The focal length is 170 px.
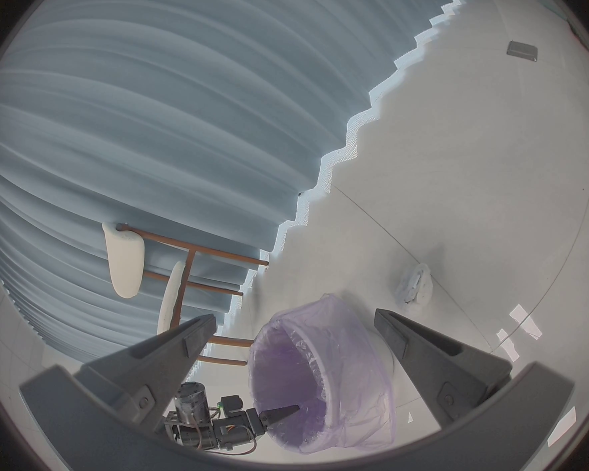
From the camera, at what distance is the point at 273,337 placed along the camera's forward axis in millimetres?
302

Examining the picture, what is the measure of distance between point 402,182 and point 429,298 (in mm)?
296

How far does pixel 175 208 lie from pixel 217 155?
26.7cm

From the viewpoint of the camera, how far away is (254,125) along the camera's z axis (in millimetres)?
535

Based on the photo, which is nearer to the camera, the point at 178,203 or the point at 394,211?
the point at 394,211

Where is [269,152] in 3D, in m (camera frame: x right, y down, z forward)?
(-0.089, -0.289, 0.565)

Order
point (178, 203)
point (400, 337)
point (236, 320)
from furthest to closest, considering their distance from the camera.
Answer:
point (236, 320), point (178, 203), point (400, 337)

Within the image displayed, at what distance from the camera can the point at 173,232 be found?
0.69 meters

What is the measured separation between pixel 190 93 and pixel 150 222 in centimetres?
53.7

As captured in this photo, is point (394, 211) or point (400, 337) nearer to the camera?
point (400, 337)

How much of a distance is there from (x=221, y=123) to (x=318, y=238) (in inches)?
20.22

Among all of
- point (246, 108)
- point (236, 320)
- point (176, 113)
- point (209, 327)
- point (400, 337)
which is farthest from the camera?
point (236, 320)

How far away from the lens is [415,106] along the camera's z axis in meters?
0.39

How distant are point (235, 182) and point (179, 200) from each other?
0.25 meters

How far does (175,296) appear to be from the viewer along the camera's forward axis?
0.48 metres

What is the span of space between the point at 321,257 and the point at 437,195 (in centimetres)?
39.7

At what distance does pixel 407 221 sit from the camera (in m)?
0.37

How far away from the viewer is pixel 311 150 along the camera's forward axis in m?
0.67

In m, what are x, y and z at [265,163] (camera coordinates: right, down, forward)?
(-0.109, -0.267, 0.607)

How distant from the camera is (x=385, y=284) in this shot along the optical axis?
38.0 centimetres

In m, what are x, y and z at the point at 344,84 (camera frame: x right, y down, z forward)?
(0.174, -0.532, 0.470)

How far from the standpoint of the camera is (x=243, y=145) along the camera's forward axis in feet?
1.74

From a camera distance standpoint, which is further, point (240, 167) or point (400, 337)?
point (240, 167)
